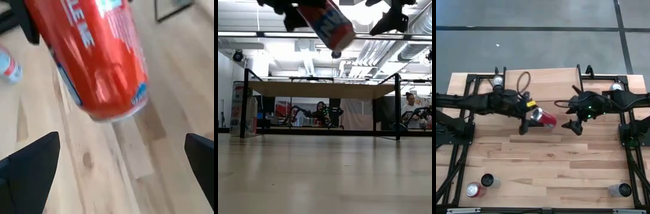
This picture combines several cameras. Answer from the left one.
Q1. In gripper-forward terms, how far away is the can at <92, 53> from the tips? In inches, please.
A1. 1.1 in

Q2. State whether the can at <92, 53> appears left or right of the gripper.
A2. left

